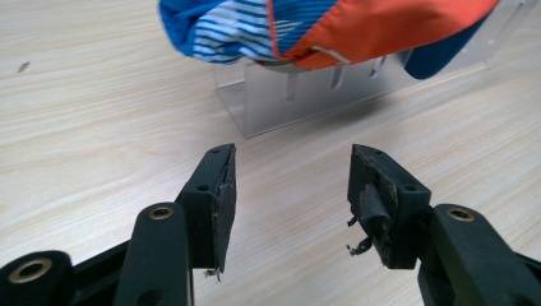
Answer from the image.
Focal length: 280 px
1. I wonder if the cap @ (332, 24) is further away from the camera than the stand @ (300, 96). Answer yes or no.
no
2. I wonder if pixel (462, 107) is further away from the camera than pixel (303, 55). Answer yes or no.
yes
3. I wonder if pixel (456, 52) is further away from the camera than pixel (175, 65). Answer yes or no.
no
4. I wonder if pixel (243, 74) is further away from the camera than pixel (514, 222). Answer yes or no.
yes
